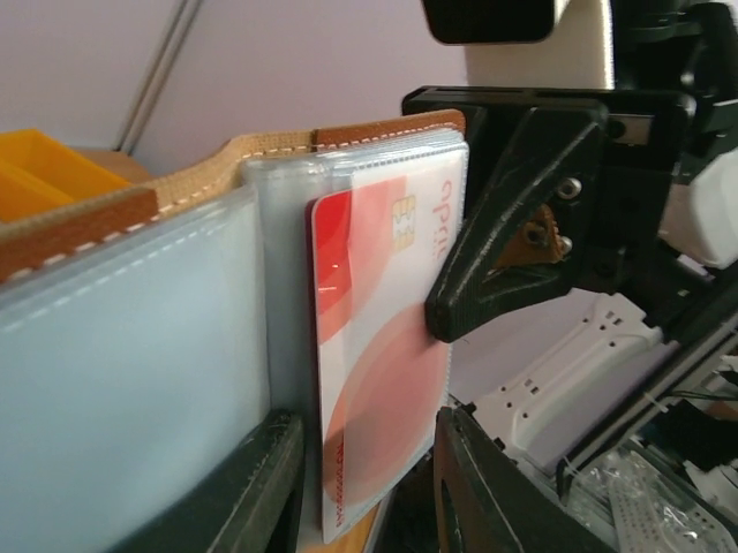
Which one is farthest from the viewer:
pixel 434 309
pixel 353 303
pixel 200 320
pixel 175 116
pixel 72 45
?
pixel 175 116

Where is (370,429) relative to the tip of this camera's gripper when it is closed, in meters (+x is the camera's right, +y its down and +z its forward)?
(0.001, 0.002, 0.008)

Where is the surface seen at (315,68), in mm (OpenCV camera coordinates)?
(-83, -341, 748)

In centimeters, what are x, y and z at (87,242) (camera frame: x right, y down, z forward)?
(-3.4, -0.4, 5.4)

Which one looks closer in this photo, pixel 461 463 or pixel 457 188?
pixel 461 463

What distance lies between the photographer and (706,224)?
1.091 feet

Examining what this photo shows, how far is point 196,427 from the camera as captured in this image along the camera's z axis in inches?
2.73

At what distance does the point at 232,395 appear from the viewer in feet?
0.248

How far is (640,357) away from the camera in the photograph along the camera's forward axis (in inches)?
28.12

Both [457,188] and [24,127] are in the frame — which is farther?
[24,127]

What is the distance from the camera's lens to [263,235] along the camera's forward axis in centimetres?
7.5

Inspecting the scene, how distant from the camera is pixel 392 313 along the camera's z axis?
100mm

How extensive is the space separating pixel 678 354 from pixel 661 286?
356 mm

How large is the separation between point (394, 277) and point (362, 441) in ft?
0.127

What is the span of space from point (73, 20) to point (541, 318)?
2.766 ft

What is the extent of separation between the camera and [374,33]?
2.340 ft

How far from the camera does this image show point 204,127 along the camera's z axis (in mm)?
822

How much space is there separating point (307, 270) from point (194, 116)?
2.803 feet

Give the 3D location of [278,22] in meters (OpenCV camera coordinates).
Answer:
(-0.145, -0.419, 0.748)

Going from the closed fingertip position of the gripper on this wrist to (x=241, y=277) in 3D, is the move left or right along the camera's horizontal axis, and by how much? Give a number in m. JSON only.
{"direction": "left", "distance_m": 0.020}

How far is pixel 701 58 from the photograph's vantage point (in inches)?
8.11

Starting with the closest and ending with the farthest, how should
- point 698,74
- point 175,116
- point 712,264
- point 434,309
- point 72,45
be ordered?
point 434,309 < point 698,74 < point 712,264 < point 72,45 < point 175,116

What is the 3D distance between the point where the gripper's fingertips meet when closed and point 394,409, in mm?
17

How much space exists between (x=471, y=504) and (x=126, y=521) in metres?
0.049

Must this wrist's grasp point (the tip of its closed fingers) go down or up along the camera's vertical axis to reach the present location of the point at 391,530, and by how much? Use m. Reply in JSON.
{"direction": "down", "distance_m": 0.243}

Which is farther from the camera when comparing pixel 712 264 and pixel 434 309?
pixel 712 264

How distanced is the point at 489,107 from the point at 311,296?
0.106 metres
